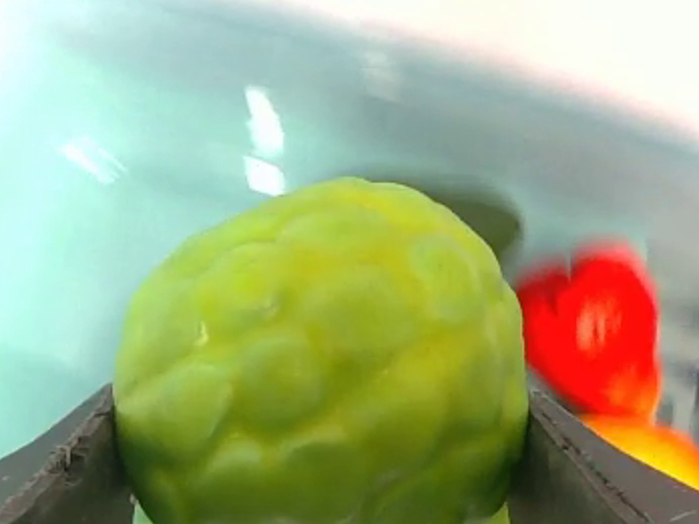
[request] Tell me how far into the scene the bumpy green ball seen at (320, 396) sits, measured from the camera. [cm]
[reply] 10.4 centimeters
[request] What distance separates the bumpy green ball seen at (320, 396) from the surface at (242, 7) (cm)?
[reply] 24.1 centimeters
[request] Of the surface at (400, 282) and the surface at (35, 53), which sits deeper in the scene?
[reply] the surface at (35, 53)
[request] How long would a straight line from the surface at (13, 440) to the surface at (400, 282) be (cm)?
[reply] 24.5 centimeters
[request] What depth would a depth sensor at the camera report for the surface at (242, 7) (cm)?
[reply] 31.1 centimeters
